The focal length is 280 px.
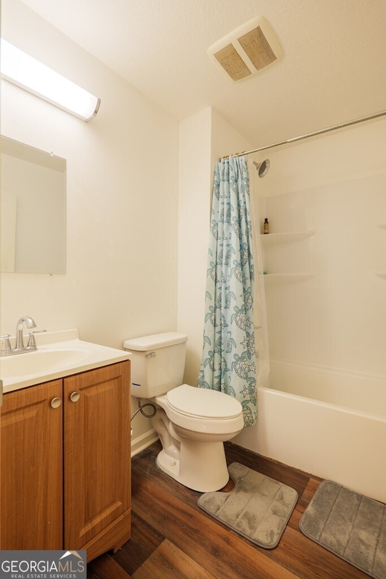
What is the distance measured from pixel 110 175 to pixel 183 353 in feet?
4.06

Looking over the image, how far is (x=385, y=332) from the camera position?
2127 millimetres

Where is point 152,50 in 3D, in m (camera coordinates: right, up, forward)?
(-0.23, 1.34, 1.55)

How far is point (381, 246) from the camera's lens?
2.15 meters

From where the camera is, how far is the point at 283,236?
2.54 m

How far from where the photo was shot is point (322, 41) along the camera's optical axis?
1.48 metres

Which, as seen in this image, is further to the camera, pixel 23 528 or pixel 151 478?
pixel 151 478

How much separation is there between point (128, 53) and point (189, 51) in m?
0.35

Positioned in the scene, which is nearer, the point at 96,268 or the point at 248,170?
the point at 96,268

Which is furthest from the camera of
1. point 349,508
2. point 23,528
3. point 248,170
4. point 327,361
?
point 327,361

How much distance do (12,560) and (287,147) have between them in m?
3.11

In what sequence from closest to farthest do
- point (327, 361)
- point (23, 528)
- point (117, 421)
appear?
point (23, 528), point (117, 421), point (327, 361)

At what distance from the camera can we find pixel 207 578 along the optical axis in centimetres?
107

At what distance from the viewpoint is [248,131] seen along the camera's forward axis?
7.68 feet

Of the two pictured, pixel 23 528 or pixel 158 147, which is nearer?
pixel 23 528

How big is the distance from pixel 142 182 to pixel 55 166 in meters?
0.61

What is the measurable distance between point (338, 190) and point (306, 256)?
0.60 metres

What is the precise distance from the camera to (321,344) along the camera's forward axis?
2402 mm

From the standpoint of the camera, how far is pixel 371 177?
2195 mm

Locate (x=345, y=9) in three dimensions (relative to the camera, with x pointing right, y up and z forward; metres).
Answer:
(0.74, 1.35, 1.33)

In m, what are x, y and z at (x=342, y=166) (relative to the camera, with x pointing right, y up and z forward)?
(1.26, 1.04, 2.33)

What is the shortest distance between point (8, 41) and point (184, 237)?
4.53ft

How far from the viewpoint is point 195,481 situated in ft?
5.00
